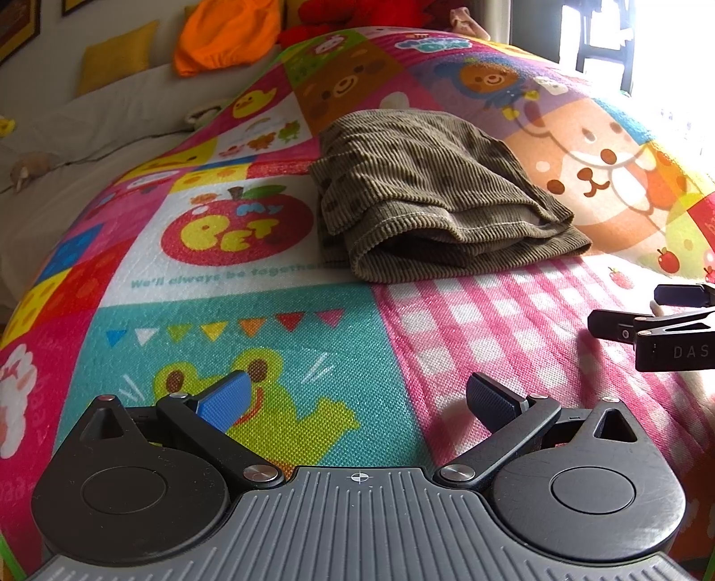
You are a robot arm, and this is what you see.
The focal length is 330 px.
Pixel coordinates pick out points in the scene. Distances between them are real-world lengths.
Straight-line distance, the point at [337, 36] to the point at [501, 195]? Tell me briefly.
Approximately 66.0 cm.
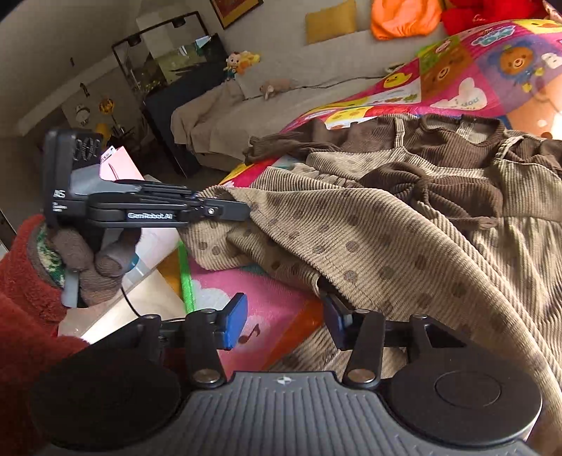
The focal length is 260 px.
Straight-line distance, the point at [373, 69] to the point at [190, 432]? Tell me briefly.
Approximately 143.7 cm.
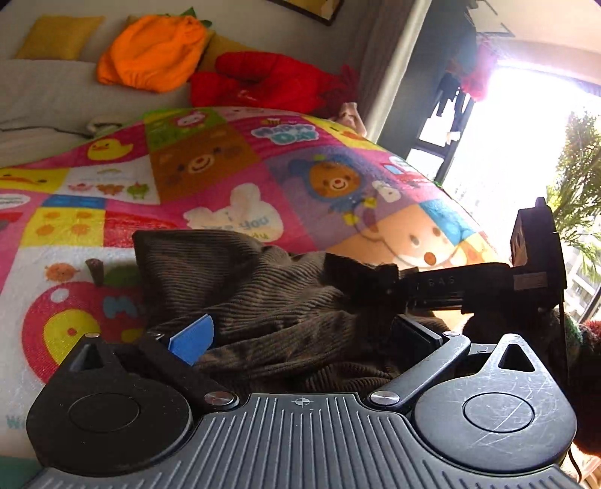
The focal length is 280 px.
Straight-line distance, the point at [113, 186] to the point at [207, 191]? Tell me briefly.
Approximately 18.5 cm.
